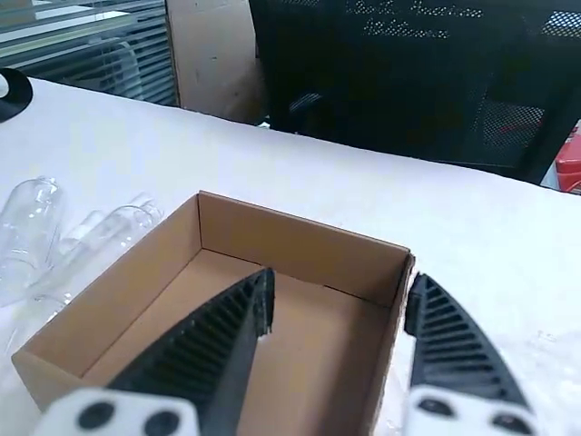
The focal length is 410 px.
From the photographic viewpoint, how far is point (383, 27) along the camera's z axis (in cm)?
49.4

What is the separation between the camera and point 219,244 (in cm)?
31.0

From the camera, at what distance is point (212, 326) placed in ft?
0.34

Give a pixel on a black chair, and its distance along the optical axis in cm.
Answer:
(408,82), 52.1 cm

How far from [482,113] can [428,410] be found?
1.692 ft

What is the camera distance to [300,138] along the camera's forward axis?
0.49m

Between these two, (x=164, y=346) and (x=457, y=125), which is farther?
(x=457, y=125)

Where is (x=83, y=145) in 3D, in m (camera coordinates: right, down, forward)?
(-0.226, -0.074, 0.463)

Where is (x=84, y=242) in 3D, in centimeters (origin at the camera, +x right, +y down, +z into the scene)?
(-16.1, 2.5, 33.2)

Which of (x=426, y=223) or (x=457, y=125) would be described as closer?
(x=426, y=223)

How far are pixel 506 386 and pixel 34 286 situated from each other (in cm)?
31.4

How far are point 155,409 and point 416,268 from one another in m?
0.27

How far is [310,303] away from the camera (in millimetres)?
282

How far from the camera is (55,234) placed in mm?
341

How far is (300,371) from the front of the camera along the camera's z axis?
0.24 metres

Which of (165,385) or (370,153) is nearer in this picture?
(165,385)

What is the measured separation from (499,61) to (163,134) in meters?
0.40

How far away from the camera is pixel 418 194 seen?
39.8 centimetres
